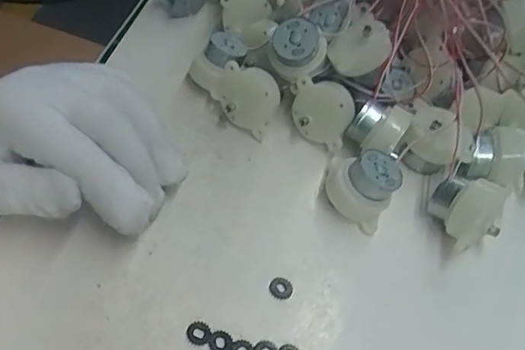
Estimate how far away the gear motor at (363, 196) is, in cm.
26.8
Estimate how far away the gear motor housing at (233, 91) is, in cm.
30.3
